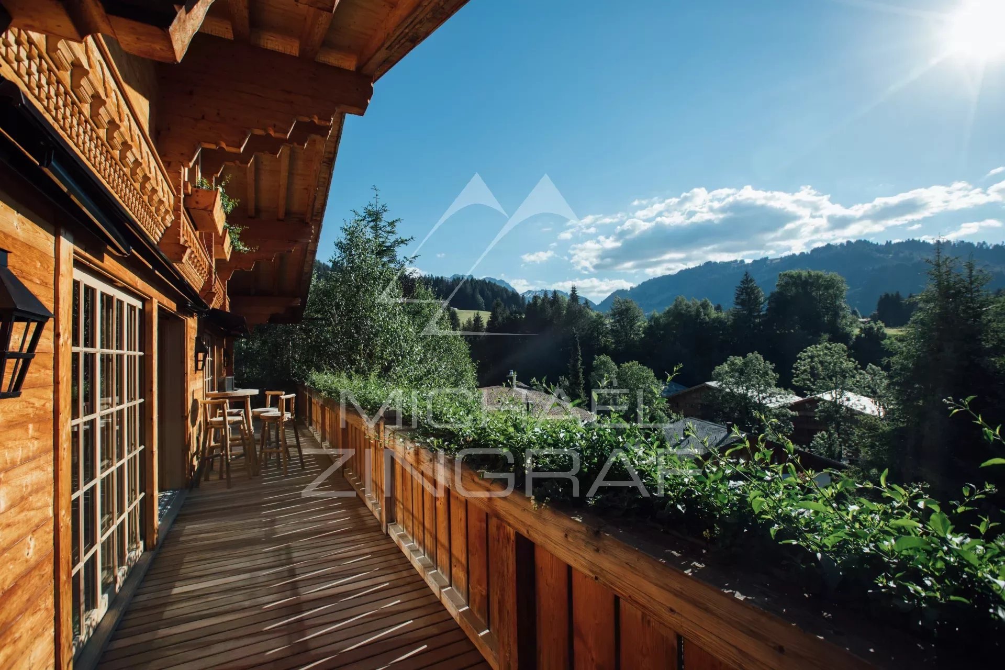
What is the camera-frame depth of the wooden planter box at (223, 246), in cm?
529.7
